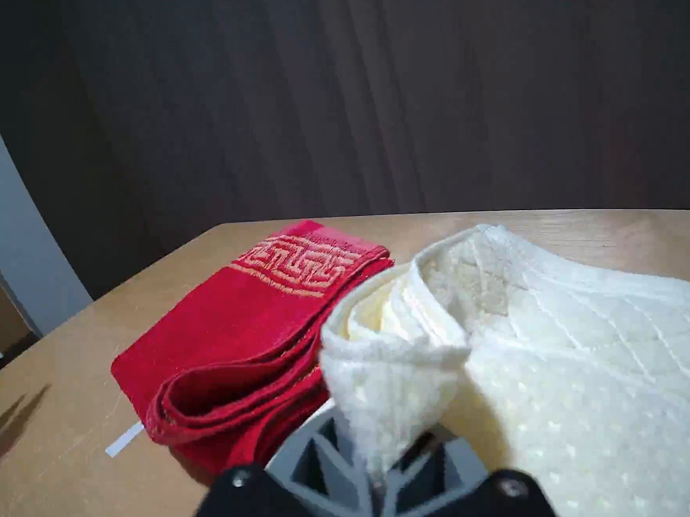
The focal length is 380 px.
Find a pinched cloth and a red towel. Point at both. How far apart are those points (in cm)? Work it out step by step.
Pinched cloth: pixel (386, 399), depth ≈ 9.3 cm
Red towel: pixel (227, 344), depth ≈ 24.1 cm
Gap in the image plane ≈ 9.8 cm
Depth gap = 24.1 − 9.3 = 14.8 cm
Straight-line distance = √(gap in the image plane² + depth gap²) = √(9.8² + 14.8²) = 17.8 cm
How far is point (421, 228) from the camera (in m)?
0.417
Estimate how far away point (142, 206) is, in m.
1.956
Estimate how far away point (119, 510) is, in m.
0.198
